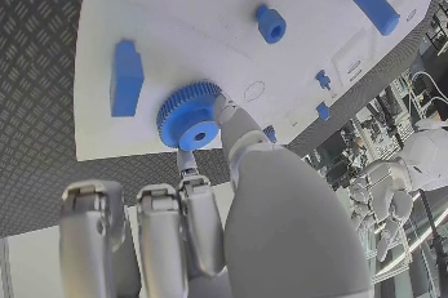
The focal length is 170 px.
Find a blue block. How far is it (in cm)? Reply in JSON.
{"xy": [127, 75], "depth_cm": 6.2}
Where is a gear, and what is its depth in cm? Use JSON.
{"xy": [193, 116], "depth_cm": 12.5}
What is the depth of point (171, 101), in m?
0.116
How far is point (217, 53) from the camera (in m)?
0.110
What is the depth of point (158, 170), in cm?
22.1
